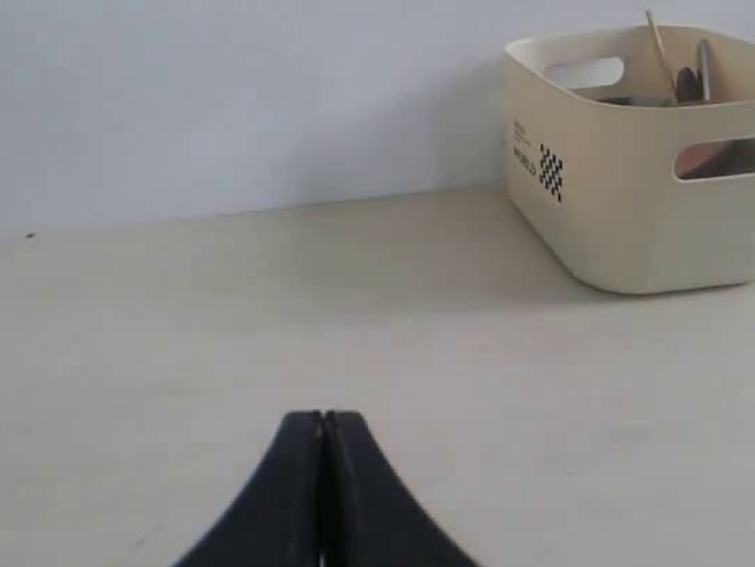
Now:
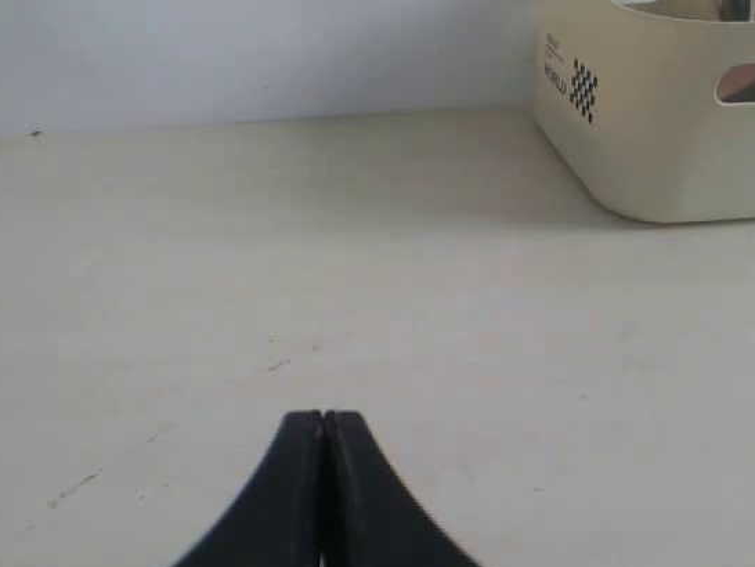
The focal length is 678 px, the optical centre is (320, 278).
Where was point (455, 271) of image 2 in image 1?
[440, 352]
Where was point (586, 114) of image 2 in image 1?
[556, 193]
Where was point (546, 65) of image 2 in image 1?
[516, 149]
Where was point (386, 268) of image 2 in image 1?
[373, 352]
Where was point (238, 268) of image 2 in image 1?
[228, 359]
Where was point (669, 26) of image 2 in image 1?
[623, 113]
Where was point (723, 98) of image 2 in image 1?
[681, 176]
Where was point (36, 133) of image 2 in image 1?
[31, 235]
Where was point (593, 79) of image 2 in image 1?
[559, 162]
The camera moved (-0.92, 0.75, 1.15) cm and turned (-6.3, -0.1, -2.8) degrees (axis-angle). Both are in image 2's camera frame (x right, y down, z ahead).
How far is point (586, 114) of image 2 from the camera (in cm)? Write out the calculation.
Match in image 1: (556, 193)
Lens distortion: small
With the camera's turn undone = (556, 193) rotated by (6.3, 0.1, 2.8) degrees = (568, 128)
Disparity in x = 568 − 586 = -18 px
Pixels from centre = 568 − 320 = 248 px
Depth = (focal length × move right − pixels from centre × move ahead) / disparity = (678 × (-0.92) − 248 × 1.15) / (-18) = (-623.76 − 285.2) / (-18) = -908.96 / (-18) = 50.5 cm
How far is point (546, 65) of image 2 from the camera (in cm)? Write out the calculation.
Match in image 1: (516, 149)
Lens distortion: small
With the camera's turn undone = (516, 149) rotated by (6.3, 0.1, 2.8) degrees = (531, 80)
Disparity in x = 531 − 546 = -15 px
Pixels from centre = 531 − 320 = 211 px
Depth = (focal length × move right − pixels from centre × move ahead) / disparity = (678 × (-0.92) − 211 × 1.15) / (-15) = (-623.76 − 242.65) / (-15) = -866.41 / (-15) = 57.8 cm
